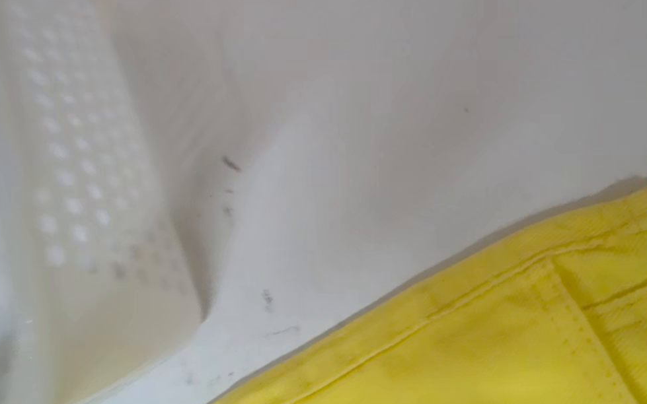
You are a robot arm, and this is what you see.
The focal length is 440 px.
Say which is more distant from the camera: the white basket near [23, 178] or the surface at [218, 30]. The surface at [218, 30] is further.
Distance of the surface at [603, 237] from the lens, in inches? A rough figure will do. Close to 6in.
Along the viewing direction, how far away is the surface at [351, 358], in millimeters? Its depth is about 178mm.
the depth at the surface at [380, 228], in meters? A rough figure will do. Roughly 0.19m from the viewpoint.
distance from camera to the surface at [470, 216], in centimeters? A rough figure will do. I'd estimate 17cm.
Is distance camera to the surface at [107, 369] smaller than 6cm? No.
